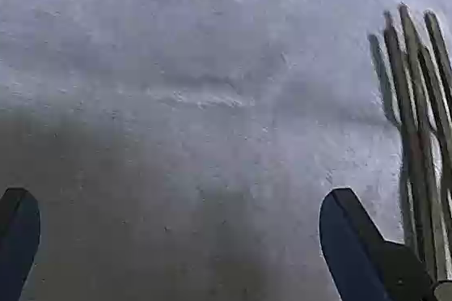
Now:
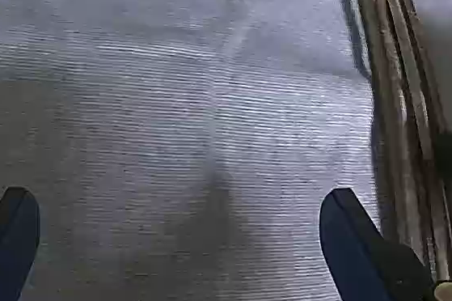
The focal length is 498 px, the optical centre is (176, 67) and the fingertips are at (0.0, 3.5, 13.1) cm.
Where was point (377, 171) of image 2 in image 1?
[406, 214]
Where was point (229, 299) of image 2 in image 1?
out of view
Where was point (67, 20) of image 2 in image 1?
[114, 67]
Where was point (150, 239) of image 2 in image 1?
[189, 275]
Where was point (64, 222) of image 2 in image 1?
[106, 259]
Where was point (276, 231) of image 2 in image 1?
[310, 270]
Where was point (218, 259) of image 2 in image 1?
[254, 296]
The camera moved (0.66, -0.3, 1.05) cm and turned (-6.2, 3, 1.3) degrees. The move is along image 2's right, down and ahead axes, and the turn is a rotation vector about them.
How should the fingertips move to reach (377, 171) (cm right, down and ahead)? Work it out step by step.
Same point in image 1: (406, 214)
Lens distortion: too large to triangulate
Estimated depth ~ 19.5 cm
Right of the camera ~ 8.5 cm
Down from the camera ~ 4.4 cm
From the fingertips = (right, down, depth) - fingertips = (8.5, 4.4, 19.5) - (0.0, 3.5, 13.1) = (8.5, 0.9, 6.4) cm
Between the fingers? no
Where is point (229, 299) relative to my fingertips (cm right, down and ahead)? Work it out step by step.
Same point in image 1: out of view, so can't triangulate
Estimated depth ~ 15.6 cm
Right of the camera ~ 1.8 cm
Down from the camera ~ 7.9 cm
From the fingertips = (right, down, depth) - fingertips = (1.8, 7.9, 15.6) - (0.0, 3.5, 13.1) = (1.8, 4.4, 2.5) cm
Between the fingers? no
